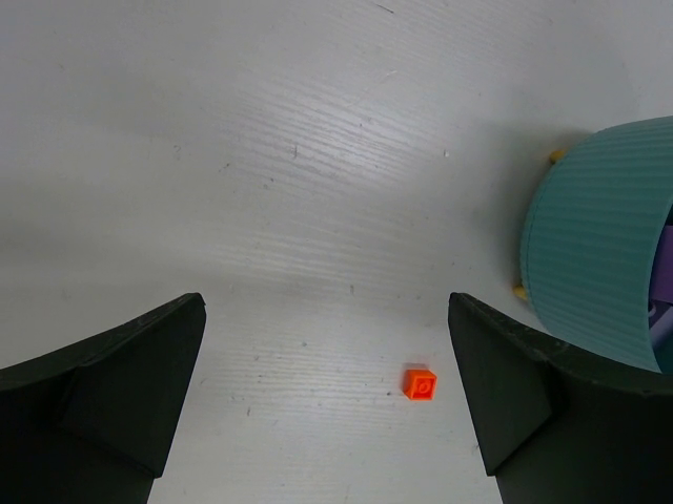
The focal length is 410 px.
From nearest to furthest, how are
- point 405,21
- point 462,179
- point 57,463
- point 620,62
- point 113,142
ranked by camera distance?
1. point 57,463
2. point 113,142
3. point 405,21
4. point 462,179
5. point 620,62

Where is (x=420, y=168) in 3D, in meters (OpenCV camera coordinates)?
(0.045, -0.050, 0.232)

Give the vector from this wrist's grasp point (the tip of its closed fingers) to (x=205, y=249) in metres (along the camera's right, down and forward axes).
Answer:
(-0.060, -0.020, 0.052)

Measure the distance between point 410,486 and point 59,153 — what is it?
276mm

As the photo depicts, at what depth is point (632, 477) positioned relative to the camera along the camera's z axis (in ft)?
0.20

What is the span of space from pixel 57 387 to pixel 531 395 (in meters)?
0.09

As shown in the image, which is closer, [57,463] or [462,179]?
[57,463]

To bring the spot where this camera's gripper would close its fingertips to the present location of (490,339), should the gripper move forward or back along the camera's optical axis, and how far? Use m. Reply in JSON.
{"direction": "back", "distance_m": 0.040}

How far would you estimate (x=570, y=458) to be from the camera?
72mm

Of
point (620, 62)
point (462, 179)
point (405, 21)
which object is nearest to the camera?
point (405, 21)

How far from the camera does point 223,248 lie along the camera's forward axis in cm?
20.4

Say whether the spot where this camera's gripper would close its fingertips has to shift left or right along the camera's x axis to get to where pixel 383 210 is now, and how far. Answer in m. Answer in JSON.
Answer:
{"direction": "right", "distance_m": 0.030}

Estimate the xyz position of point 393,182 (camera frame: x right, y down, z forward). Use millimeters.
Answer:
(30, -42, 228)

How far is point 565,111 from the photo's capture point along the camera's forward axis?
260 mm

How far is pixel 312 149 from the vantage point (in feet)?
0.69

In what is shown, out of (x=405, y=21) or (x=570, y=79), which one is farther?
(x=570, y=79)

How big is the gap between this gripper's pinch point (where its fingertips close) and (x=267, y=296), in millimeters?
74

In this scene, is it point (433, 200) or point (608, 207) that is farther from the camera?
point (433, 200)

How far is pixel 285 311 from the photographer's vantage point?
220mm

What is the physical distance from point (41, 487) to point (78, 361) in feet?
0.08

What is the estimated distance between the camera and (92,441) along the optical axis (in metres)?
0.09

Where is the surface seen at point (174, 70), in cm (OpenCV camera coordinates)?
(-7.4, -8.4, 18.3)

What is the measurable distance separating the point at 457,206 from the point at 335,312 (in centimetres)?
9.6

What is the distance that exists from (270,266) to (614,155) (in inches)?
7.16

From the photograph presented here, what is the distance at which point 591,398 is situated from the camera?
0.07m

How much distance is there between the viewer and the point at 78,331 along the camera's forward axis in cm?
18.9

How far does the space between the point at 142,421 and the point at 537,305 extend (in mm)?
218
